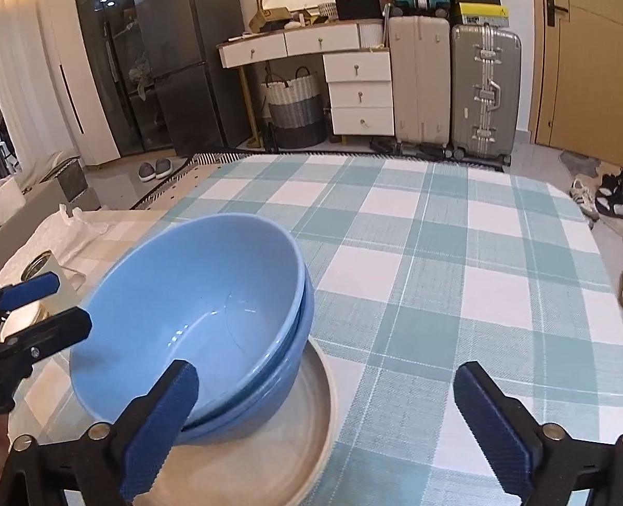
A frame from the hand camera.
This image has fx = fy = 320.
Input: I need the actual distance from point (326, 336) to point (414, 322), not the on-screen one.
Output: around 9.2 centimetres
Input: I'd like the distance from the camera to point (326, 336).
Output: around 31.4 centimetres
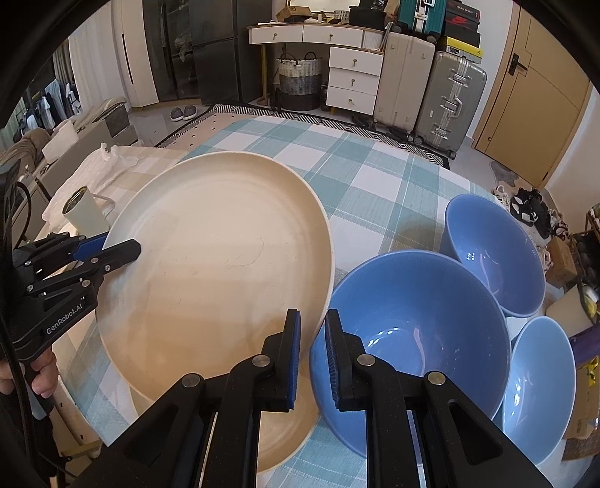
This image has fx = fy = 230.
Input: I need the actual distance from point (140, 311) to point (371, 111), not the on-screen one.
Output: around 183.9 centimetres
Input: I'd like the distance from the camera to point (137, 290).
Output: around 15.4 centimetres
